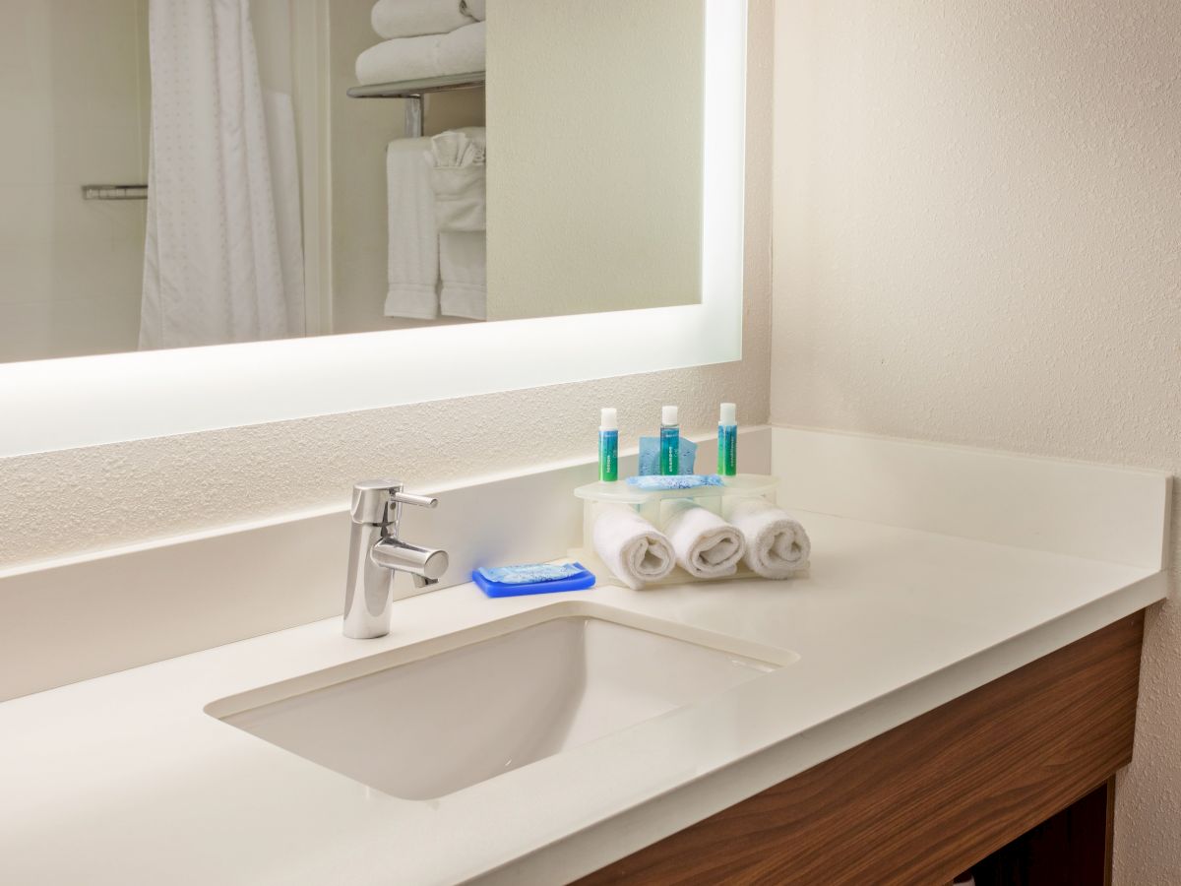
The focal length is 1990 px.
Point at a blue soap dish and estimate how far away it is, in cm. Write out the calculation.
Pixel: (537, 587)
Edges: (478, 587), (595, 580)
Span in the image = sqrt((595 - 478)**2 + (587 - 580)**2) = 117 px
Real span ~ 12.4 cm
Distance = focal length * real span / span in the image = 1990 * 12.4 / 117 = 210.9 cm
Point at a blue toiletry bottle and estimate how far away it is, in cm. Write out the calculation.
Pixel: (727, 441)
Edges: (727, 476), (728, 403)
Span in the image = sqrt((728 - 727)**2 + (476 - 403)**2) = 73 px
Real span ~ 8.4 cm
Distance = focal length * real span / span in the image = 1990 * 8.4 / 73 = 229.0 cm
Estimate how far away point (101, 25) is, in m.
1.82
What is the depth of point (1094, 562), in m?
2.20
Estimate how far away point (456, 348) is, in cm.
213.5
